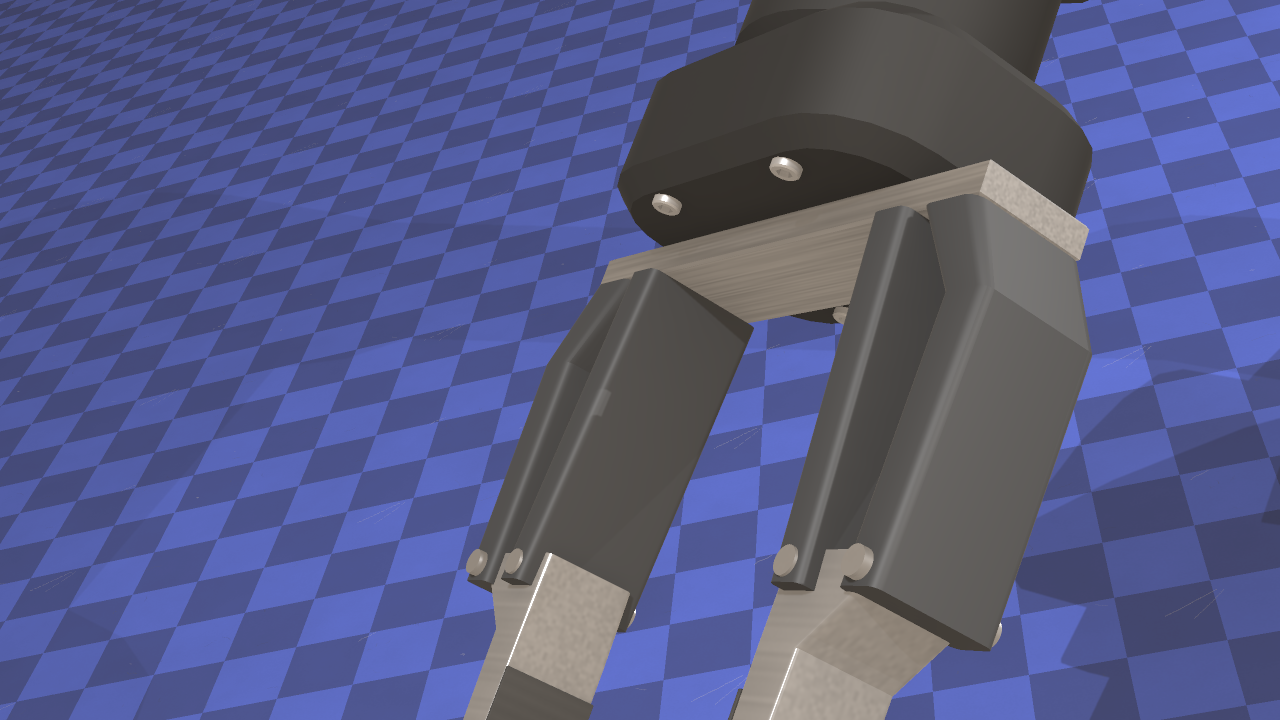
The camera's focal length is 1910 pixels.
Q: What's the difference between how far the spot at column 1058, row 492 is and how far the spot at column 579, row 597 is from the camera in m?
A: 0.429 meters
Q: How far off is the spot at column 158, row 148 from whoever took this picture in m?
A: 1.485 meters
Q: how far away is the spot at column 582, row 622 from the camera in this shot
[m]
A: 0.324 meters
